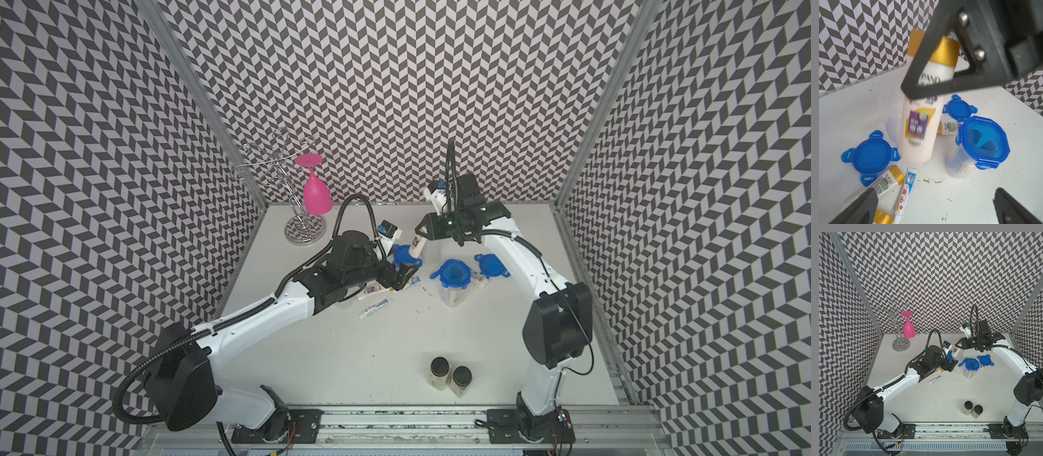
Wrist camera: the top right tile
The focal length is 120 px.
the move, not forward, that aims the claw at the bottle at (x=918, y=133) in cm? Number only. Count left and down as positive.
+1.2, -1.8

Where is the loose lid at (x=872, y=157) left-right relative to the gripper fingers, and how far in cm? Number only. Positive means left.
+13.8

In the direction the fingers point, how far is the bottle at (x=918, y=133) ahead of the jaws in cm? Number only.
4.7

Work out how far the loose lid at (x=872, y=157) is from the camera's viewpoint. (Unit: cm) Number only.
30.1

